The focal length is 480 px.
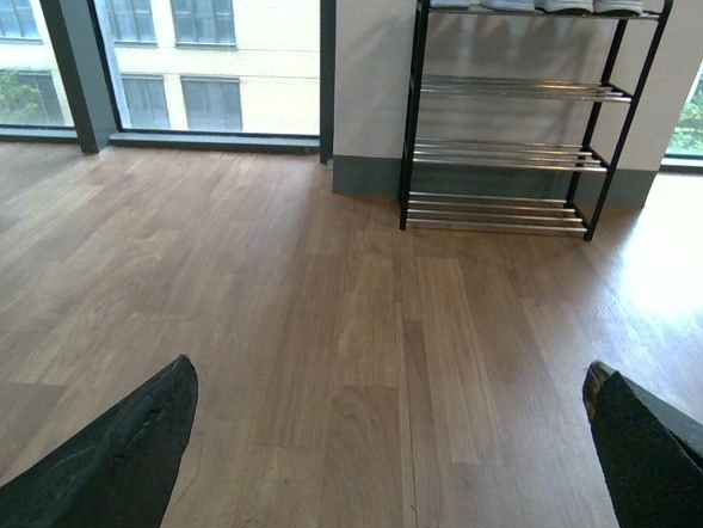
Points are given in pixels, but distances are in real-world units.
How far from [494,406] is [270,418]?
0.341 meters

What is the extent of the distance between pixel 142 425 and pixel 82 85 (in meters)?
1.903

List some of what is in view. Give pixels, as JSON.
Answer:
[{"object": "shoe rack", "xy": [504, 159]}]

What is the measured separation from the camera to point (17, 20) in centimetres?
163.7

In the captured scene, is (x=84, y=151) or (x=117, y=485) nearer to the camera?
(x=117, y=485)

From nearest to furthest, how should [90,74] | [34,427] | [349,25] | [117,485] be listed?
[117,485], [34,427], [349,25], [90,74]

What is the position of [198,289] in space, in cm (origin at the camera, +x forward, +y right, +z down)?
(98.1, -31.7, 5.3)

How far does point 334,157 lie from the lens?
1.370 meters

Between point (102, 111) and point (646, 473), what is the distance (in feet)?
6.530

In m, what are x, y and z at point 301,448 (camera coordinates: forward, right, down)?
(0.659, -0.070, 0.258)

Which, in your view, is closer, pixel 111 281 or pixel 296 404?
pixel 296 404

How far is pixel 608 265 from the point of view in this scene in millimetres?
1073

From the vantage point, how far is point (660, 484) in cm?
7.8

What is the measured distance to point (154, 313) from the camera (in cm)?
91.3

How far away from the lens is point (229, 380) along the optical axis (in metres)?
0.766

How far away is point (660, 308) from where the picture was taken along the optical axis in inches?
37.17

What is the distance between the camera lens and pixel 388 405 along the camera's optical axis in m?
0.727

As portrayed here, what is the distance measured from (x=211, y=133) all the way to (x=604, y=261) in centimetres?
140.4
